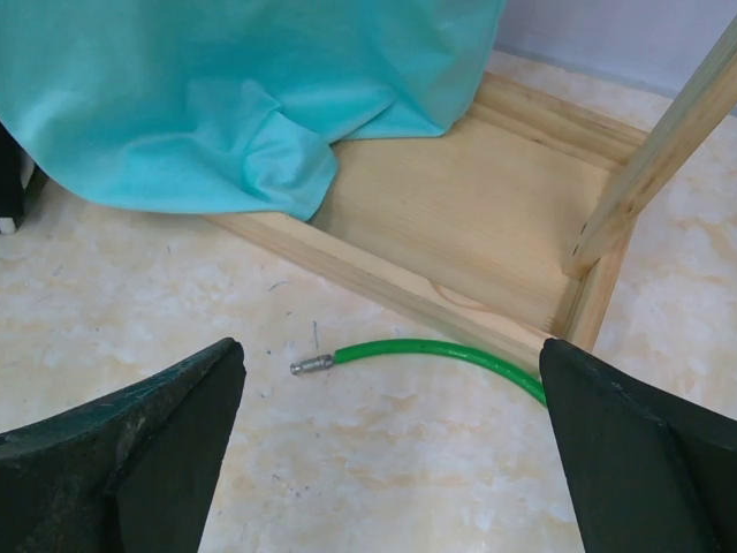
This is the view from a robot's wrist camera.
I need to know: is the point at column 669, row 201 nearer the camera than the point at column 423, row 409 is? Answer: no
I need to know: is the point at column 559, row 106 nearer the camera than the point at column 83, row 126 is? Answer: no
camera to the point at column 168, row 37 distance pls Answer: 356 millimeters
What's the depth of the point at column 676, row 361 in this frame? Answer: 389 millimeters
The point at column 669, row 201 is how far from the point at column 675, row 351? Answer: 152 millimeters
Compute the depth of the point at column 675, row 351 in camera coordinates. Answer: 392 millimeters
Tell me how far it is between the point at column 83, row 126 and the point at column 168, row 37. Answer: 91 millimeters
